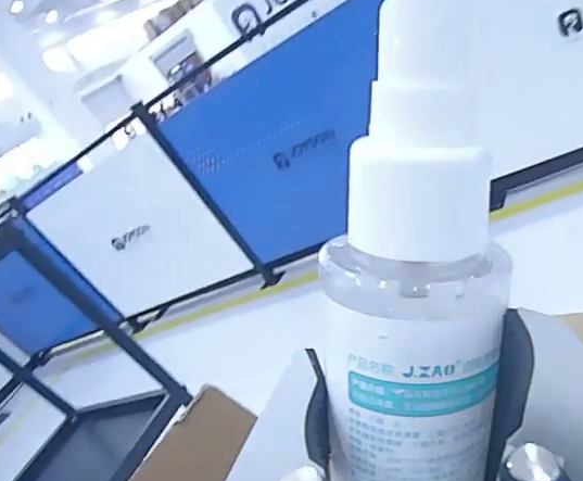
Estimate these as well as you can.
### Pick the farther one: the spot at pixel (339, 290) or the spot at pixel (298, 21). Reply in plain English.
Measured from the camera, the farther of the spot at pixel (339, 290) and the spot at pixel (298, 21) is the spot at pixel (298, 21).

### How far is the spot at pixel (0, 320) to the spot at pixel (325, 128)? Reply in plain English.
Measured in 3D, the distance from the spot at pixel (0, 320) to the spot at pixel (325, 128) is 3.08 metres.

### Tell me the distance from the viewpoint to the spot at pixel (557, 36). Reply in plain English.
The spot at pixel (557, 36) appears at a camera distance of 2.02 metres.

